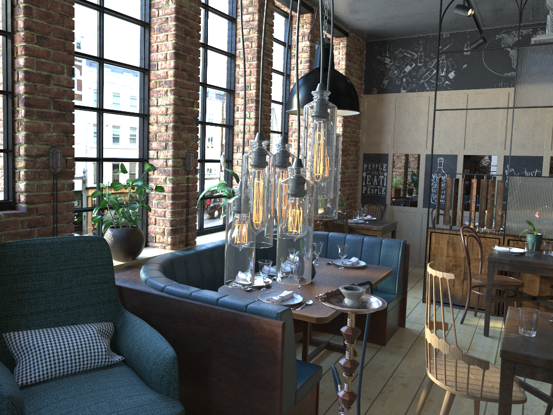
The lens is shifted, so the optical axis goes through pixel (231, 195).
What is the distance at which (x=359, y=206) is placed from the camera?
732cm

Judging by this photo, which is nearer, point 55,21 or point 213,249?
point 55,21

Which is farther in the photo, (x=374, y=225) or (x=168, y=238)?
(x=374, y=225)

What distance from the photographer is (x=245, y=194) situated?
111 centimetres

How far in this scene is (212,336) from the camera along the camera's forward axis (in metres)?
2.39

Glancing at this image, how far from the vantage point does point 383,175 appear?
280 inches

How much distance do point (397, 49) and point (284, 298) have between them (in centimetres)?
528

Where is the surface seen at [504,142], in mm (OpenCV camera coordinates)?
(3572, -692, 6235)

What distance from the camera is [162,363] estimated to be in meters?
2.09

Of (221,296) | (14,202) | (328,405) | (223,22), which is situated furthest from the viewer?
(223,22)

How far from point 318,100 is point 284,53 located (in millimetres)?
4721

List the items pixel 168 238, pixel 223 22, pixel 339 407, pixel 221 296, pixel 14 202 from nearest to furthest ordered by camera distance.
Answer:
pixel 339 407 → pixel 221 296 → pixel 14 202 → pixel 168 238 → pixel 223 22

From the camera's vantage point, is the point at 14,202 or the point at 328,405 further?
the point at 328,405

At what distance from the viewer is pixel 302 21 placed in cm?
552

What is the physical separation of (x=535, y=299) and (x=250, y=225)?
429 centimetres

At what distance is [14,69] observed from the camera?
2.55 meters

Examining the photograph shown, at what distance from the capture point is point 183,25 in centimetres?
356

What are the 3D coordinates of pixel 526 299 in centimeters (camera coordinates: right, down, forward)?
(267, 94, 430)

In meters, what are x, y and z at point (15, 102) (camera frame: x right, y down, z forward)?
(-1.16, -0.50, 2.55)

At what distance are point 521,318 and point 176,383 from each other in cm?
165

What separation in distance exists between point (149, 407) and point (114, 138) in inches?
79.7

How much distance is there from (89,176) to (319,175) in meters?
2.47

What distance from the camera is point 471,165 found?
255 inches
